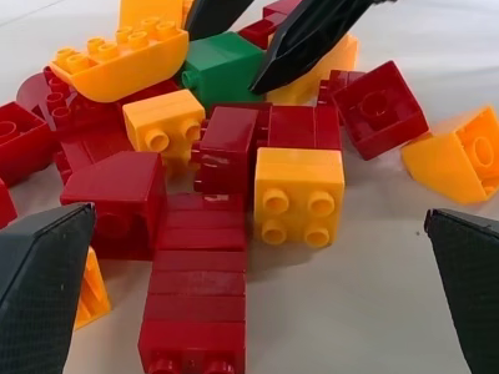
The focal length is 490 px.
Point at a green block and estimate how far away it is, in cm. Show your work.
Pixel: (222, 62)
Opposite edges: (181, 76), (260, 63)
Size in the image = √((260 − 181)² + (76 − 63)²) = 80 px
Physical size ≈ 3.7 cm
Depth = focal length × physical size / size in the image = 490 × 3.7 / 80 = 22.7 cm
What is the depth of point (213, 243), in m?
0.162
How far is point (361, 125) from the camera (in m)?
0.210
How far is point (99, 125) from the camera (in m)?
0.216
